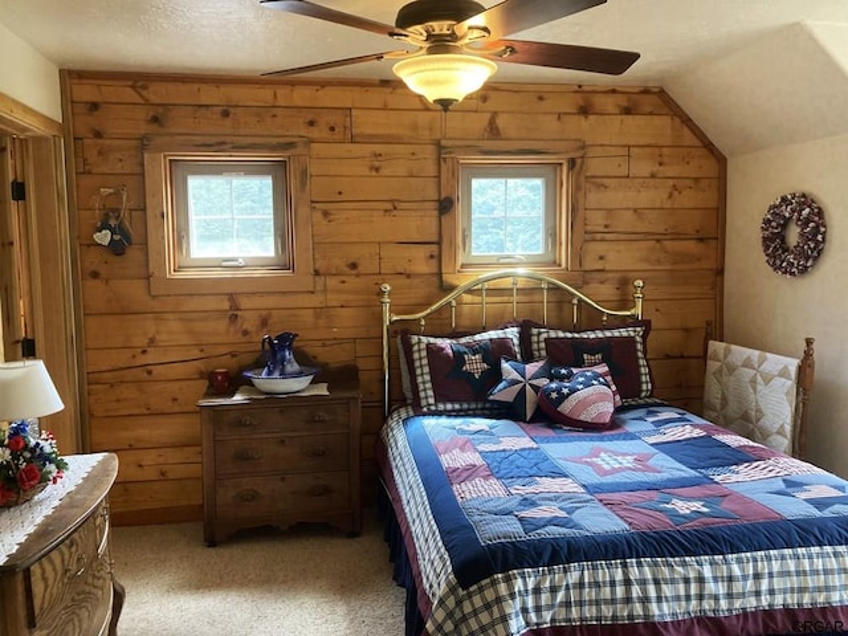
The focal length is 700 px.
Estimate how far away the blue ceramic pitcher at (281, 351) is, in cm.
337.9
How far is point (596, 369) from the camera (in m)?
3.307
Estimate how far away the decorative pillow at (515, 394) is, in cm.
324.8
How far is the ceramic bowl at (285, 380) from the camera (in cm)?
332.2
